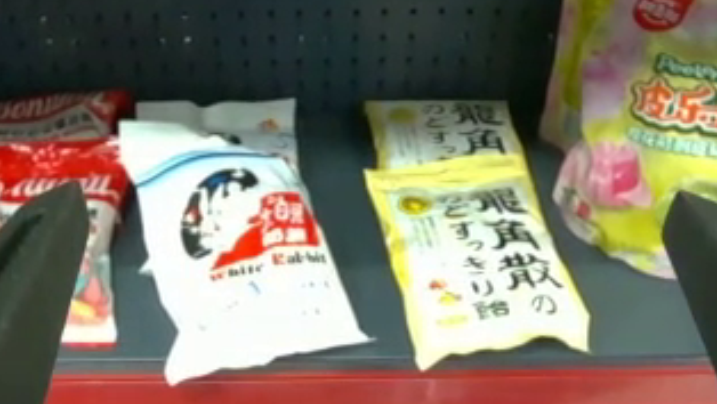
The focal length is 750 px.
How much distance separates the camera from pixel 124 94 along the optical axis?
63.3 centimetres

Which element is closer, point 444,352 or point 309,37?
point 444,352

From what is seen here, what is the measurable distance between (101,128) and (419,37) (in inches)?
10.55

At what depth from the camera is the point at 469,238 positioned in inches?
20.99

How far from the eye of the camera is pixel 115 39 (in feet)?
1.98

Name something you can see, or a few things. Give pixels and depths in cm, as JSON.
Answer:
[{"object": "white bag", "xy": [247, 245], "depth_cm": 48.8}, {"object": "pink-green bag", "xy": [670, 74], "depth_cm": 49.4}]

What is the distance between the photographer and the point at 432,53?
633mm

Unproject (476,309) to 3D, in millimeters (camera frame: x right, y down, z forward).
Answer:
(77, 70, 491)

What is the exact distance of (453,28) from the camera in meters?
0.62

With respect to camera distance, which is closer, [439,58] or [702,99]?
[702,99]

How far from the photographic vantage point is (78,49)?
609 mm

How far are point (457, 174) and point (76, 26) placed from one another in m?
0.32

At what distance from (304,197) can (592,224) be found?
0.700 feet

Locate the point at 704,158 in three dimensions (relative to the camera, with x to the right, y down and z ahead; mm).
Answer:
(225, -27, 501)

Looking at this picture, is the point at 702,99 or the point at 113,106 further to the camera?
the point at 113,106

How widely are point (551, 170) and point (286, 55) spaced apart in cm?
23.5

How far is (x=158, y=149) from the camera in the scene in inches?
20.18

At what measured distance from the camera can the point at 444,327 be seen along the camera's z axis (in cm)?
48.1
